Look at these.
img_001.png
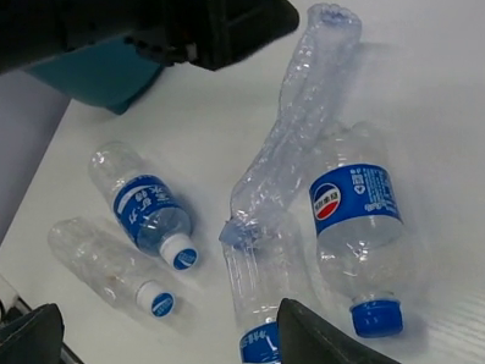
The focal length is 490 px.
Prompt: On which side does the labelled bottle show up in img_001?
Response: right

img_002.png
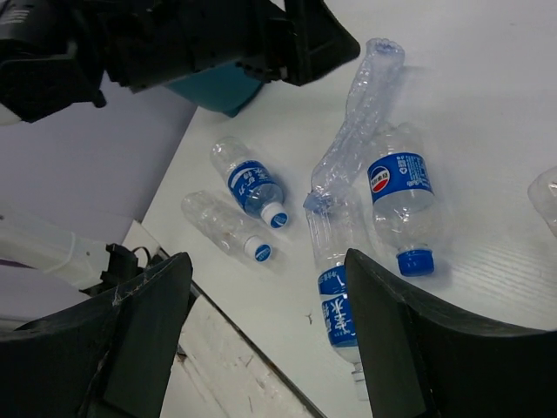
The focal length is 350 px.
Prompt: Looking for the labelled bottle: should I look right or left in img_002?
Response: right

